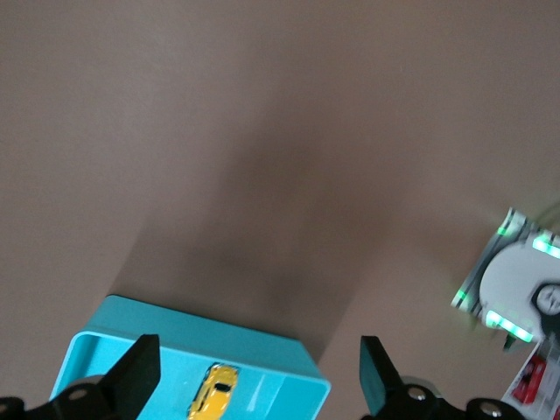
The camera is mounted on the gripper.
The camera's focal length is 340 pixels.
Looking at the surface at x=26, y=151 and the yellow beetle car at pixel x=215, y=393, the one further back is the yellow beetle car at pixel x=215, y=393.
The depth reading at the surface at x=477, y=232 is 52 centimetres.
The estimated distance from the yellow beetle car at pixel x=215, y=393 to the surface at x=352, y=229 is 28 centimetres.
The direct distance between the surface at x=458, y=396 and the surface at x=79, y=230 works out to 65 centimetres.
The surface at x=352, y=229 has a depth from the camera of 47 centimetres.
